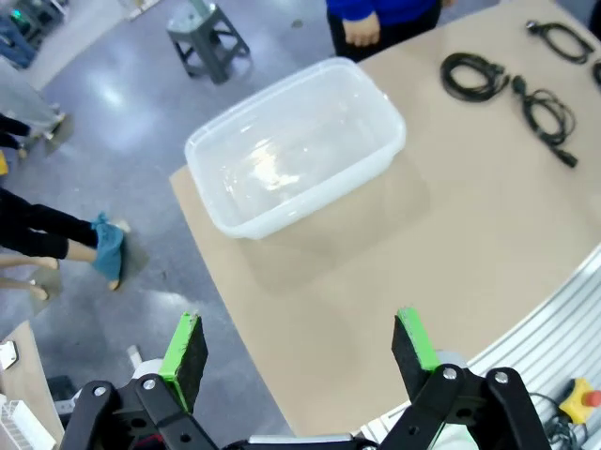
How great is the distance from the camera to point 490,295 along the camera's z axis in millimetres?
497

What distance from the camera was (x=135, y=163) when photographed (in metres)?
1.85

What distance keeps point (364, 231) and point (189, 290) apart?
1.21 meters

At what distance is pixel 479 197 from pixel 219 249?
0.48 meters

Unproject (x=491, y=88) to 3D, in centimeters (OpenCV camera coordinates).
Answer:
(40.4, -29.9, 58.9)

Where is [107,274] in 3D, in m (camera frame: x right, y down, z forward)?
(-1.006, 0.225, 1.593)

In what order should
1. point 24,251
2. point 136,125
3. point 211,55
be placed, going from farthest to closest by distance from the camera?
point 136,125 > point 211,55 > point 24,251

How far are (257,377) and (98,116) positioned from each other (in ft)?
6.77

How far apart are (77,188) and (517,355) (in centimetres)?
241.1

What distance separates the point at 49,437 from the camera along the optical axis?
72.6 centimetres

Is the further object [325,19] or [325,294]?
[325,19]

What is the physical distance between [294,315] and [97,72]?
110.05 inches

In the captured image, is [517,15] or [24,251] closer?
[517,15]

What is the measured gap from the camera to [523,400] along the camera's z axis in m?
0.08

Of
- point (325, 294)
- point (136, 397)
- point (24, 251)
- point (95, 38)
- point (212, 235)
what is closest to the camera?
point (136, 397)

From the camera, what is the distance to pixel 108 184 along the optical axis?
186.0 centimetres

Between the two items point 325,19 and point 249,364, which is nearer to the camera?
point 249,364

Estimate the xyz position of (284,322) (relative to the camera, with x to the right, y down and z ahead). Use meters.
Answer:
(-0.024, 0.151, 0.556)

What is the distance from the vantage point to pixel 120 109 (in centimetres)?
203.2

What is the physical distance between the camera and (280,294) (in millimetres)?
570

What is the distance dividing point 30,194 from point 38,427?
2.02 m

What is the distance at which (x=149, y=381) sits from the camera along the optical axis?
0.304 feet

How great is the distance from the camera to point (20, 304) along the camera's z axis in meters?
1.81
